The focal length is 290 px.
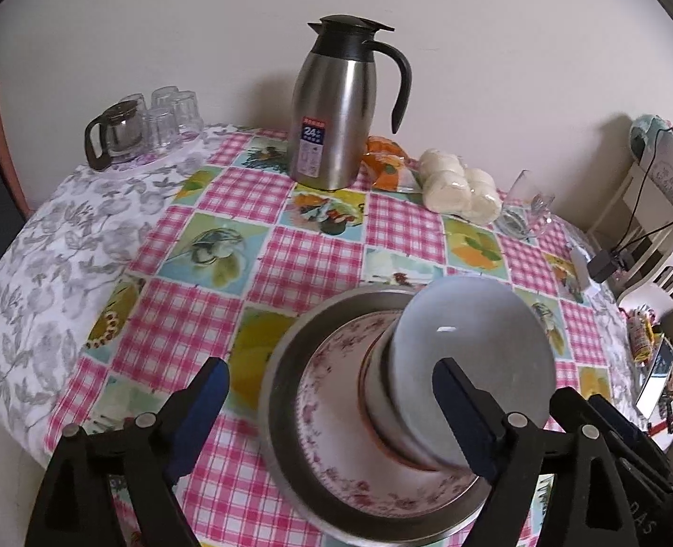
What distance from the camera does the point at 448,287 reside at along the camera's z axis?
16.4 cm

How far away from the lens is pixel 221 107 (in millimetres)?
537

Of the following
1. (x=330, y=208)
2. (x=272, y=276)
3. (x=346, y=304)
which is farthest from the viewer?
(x=330, y=208)

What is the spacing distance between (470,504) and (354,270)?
0.946ft

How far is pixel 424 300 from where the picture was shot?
15.8 centimetres

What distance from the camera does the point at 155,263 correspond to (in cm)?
31.2

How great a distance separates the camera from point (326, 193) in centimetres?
45.0

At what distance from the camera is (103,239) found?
1.037ft

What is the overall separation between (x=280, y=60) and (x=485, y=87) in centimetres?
41.7

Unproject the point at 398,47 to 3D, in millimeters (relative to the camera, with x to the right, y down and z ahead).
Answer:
(121, -433, 419)

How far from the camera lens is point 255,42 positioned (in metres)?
0.428

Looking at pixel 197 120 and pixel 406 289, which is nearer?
pixel 406 289

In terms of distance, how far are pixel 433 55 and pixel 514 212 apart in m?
0.340

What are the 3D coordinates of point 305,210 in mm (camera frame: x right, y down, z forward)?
(-44, -91, 409)

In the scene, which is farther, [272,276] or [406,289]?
[272,276]

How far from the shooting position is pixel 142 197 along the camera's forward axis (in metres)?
0.380

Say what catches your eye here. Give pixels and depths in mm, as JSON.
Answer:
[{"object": "metal pan", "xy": [283, 412], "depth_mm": 189}, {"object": "pink floral plate", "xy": [330, 384], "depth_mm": 230}, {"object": "pale blue-white bowl", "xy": [472, 341], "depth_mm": 170}, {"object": "steel thermos jug", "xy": [335, 110], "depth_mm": 354}]

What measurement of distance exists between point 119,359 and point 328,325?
225 mm
